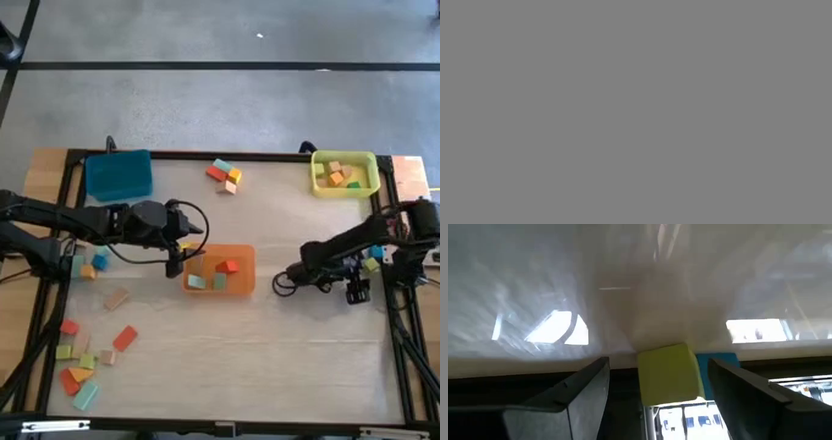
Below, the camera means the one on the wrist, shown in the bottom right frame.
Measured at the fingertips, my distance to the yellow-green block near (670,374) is 0.01 m.
